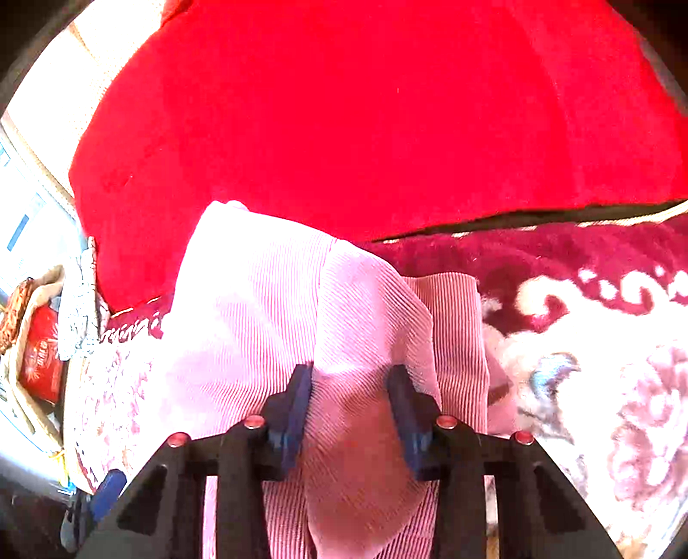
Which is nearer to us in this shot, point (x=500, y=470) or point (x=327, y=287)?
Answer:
Point (x=500, y=470)
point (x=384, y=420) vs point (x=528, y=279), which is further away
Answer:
Point (x=528, y=279)
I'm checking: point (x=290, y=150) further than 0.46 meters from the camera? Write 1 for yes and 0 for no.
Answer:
0
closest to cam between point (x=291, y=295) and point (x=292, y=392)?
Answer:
Point (x=292, y=392)
